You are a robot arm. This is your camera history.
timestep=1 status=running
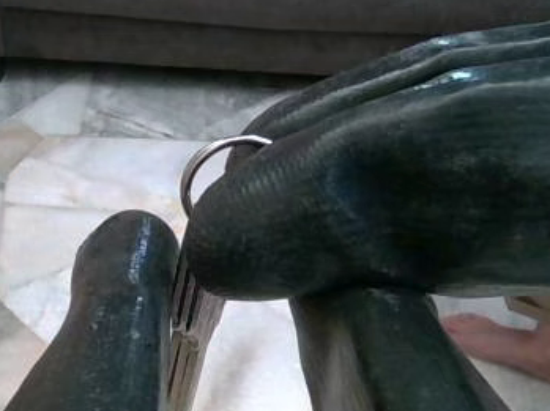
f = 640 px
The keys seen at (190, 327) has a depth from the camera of 4 in.
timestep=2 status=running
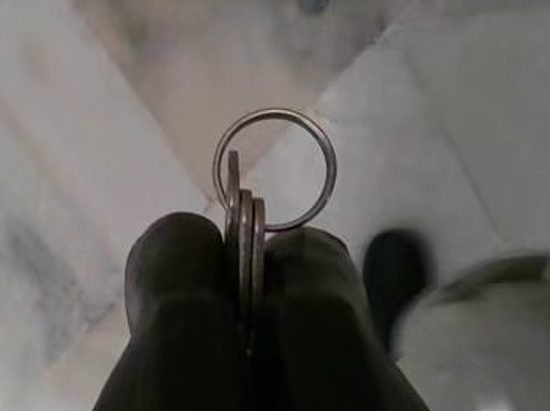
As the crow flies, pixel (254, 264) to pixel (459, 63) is 22 in.
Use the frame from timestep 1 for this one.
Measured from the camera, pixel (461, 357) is 3 in away.
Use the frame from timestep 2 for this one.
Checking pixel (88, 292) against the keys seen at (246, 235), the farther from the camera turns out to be pixel (88, 292).
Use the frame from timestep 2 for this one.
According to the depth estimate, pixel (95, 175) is 25 in from the camera.
